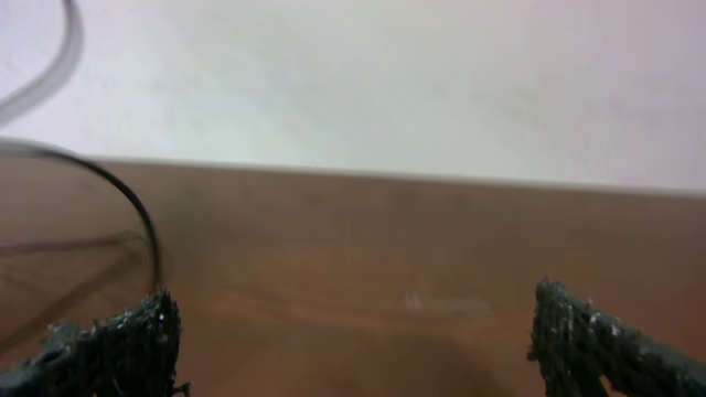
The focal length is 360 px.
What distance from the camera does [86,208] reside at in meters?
0.54

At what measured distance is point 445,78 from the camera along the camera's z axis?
54.7cm

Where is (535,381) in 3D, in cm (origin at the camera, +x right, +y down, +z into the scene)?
(14.9, 14.8, 28.4)

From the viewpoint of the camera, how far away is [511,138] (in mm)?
574

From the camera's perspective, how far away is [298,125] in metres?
0.61

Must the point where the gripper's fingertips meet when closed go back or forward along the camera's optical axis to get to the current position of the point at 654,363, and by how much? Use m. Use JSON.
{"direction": "back", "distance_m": 0.035}

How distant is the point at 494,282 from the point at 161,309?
0.37 meters

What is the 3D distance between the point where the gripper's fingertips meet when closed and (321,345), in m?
0.24

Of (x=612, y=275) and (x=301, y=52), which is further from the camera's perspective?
(x=301, y=52)

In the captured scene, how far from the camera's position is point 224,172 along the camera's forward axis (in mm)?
649

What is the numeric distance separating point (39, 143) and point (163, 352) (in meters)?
0.84

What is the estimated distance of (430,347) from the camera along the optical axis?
1.027 feet

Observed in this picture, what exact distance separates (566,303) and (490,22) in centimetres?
52.8

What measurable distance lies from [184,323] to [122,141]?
1.575ft

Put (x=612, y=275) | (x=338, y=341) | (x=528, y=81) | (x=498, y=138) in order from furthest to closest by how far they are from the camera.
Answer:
(x=498, y=138) > (x=528, y=81) > (x=612, y=275) > (x=338, y=341)

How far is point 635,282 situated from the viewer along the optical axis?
1.267ft

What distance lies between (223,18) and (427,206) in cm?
42.8

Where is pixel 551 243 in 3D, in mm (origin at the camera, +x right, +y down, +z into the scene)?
(257, 60, 454)

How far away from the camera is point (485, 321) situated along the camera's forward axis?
0.34 meters

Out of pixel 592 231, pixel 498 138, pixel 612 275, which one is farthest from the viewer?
pixel 498 138

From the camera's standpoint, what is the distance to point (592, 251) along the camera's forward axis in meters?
0.44

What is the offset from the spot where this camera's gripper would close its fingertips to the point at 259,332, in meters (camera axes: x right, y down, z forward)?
(-0.083, 0.090, 0.234)

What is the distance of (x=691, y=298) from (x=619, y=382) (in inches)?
17.18

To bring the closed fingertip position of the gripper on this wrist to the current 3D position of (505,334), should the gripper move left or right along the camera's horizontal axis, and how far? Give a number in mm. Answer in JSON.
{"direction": "right", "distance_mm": 143}

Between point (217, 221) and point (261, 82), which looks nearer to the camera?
point (217, 221)

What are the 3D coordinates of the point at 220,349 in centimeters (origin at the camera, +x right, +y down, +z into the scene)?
(-11.4, 13.4, 31.3)
